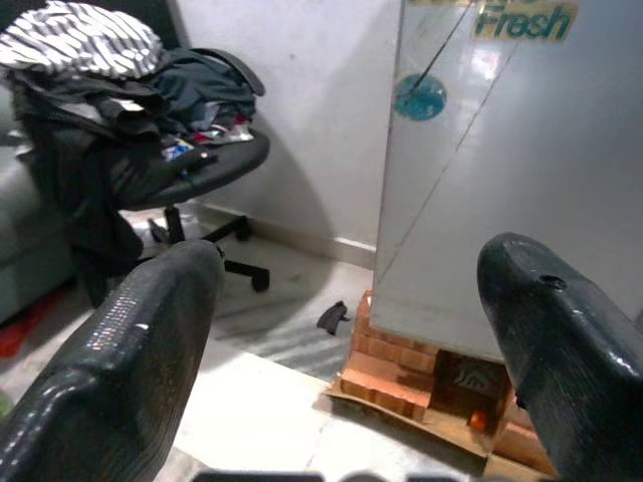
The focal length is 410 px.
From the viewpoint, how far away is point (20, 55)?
0.773 meters

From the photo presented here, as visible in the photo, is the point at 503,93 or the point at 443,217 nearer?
the point at 503,93

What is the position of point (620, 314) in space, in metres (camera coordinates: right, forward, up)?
(0.047, 0.064, -0.011)

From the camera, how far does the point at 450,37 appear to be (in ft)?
1.706

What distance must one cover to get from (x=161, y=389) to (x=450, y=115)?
0.576 meters

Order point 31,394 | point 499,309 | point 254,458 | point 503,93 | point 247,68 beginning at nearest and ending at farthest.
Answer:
point 31,394
point 499,309
point 503,93
point 254,458
point 247,68

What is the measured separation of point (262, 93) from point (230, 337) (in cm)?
65.3

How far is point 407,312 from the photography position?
782mm

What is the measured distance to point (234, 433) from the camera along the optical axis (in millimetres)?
876

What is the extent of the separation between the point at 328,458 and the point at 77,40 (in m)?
1.019

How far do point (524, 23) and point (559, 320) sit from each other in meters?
0.538

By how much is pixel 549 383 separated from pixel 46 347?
47.18 inches

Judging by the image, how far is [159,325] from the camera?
0.065m

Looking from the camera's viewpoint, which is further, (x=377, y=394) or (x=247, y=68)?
(x=247, y=68)

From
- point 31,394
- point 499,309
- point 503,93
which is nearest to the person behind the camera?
point 31,394

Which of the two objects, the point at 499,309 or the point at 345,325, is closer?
the point at 499,309

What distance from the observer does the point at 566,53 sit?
487 millimetres

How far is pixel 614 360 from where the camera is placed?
2.29 inches

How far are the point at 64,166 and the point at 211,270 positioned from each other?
2.938ft

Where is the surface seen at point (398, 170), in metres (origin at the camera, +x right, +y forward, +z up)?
(0.114, 0.638, 0.114)

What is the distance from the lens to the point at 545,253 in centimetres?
8.3

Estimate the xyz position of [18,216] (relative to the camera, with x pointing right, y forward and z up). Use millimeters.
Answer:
(-694, 912, 61)

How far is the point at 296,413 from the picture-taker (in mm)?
909
